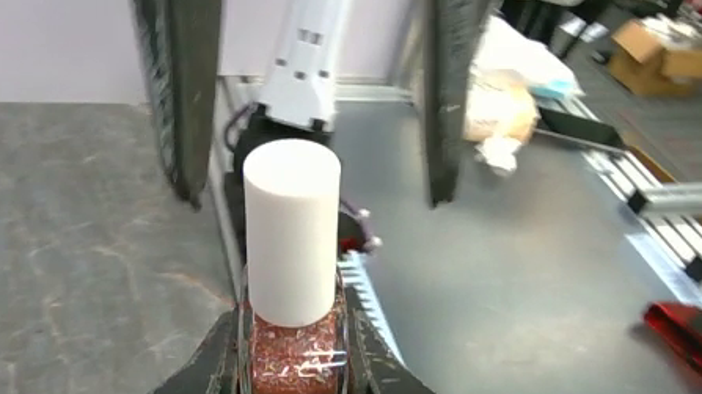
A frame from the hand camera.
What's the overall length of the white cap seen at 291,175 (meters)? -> Maybe 0.033 m.
